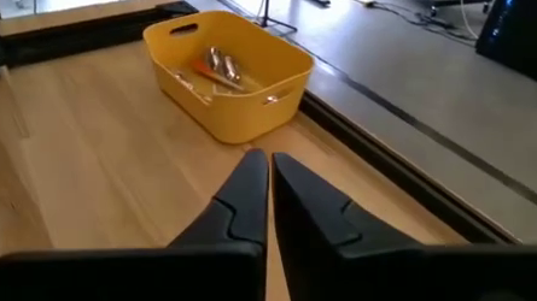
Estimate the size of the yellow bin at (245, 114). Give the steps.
Physical size ~ 22.1 cm
Edges: (145, 31), (293, 113)
Apparent size = sqrt((293 - 145)**2 + (113 - 31)**2) = 169 px
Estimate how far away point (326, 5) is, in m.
3.11
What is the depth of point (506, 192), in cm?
155.7
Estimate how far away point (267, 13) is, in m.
2.81
